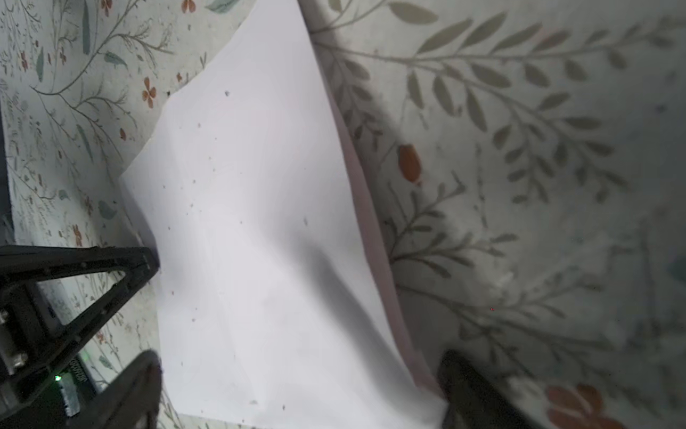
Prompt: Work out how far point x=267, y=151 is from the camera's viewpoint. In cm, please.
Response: 12.4

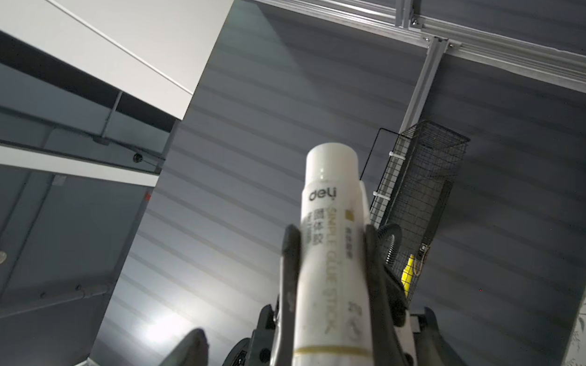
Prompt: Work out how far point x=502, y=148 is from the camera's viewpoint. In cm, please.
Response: 63.7

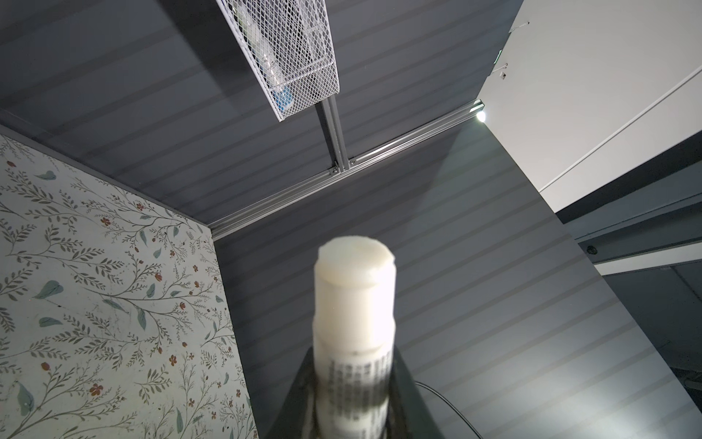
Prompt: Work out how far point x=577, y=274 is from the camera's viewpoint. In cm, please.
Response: 63.0

